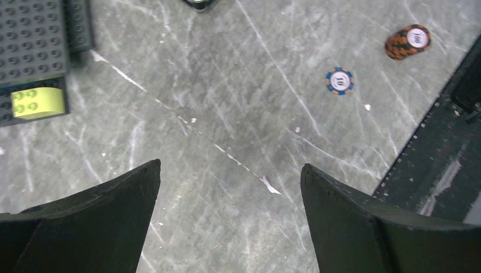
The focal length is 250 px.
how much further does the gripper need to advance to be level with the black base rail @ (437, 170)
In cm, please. 9.9cm more.
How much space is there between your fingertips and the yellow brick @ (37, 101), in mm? The yellow brick @ (37, 101) is 295mm away.
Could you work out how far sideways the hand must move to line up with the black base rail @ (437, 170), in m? 0.279m right, roughly.
